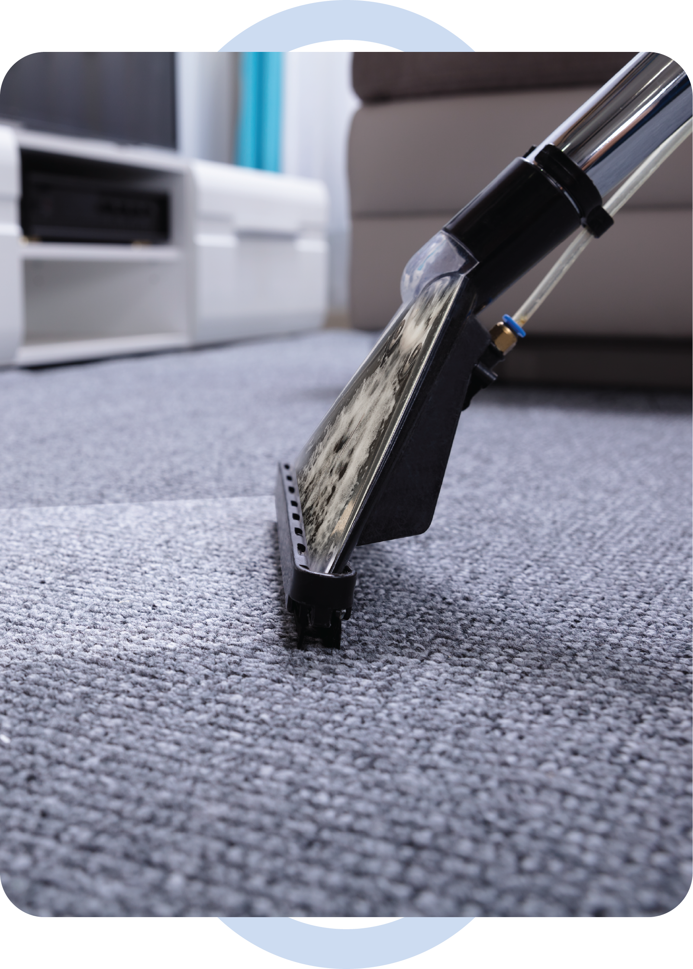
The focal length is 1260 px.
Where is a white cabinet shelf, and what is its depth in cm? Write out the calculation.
Pixel: (97, 253)
Endpoints: (19, 251), (182, 253)
Span in pixels = √((182 - 19)² + (253 - 251)²) = 163 px
Physical span ≈ 33.8 cm
Depth = focal length × physical span / span in pixels = 1260 × 33.8 / 163 = 261.3 cm
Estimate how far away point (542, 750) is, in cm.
122.2
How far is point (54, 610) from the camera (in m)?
1.342
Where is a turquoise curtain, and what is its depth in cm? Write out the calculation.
Pixel: (260, 110)
Endpoints: (258, 168), (262, 51)
Span in pixels = √((262 - 258)² + (168 - 51)²) = 117 px
Physical span ≈ 33.3 cm
Depth = focal length × physical span / span in pixels = 1260 × 33.3 / 117 = 358.6 cm
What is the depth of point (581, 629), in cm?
133.3
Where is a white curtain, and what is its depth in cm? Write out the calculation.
Pixel: (323, 144)
Endpoints: (311, 53), (342, 313)
Span in pixels = √((342 - 311)² + (313 - 53)²) = 262 px
Physical span ≈ 76.8 cm
Depth = focal length × physical span / span in pixels = 1260 × 76.8 / 262 = 369.3 cm
